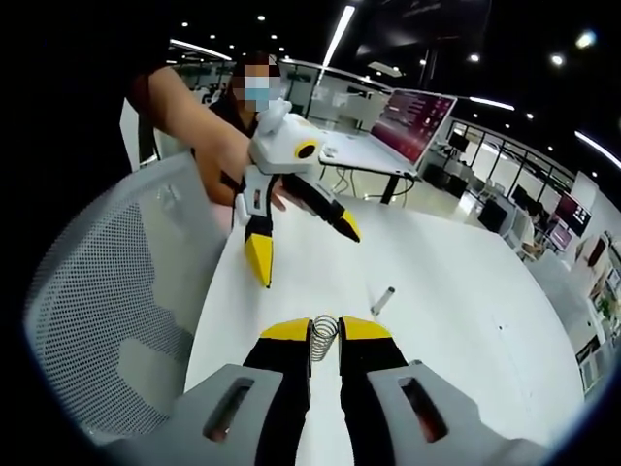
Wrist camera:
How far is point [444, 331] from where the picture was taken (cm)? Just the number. 28.4
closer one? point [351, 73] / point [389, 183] point [389, 183]
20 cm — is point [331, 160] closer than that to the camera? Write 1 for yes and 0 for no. 0
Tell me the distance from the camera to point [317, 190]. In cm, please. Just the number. 27.2
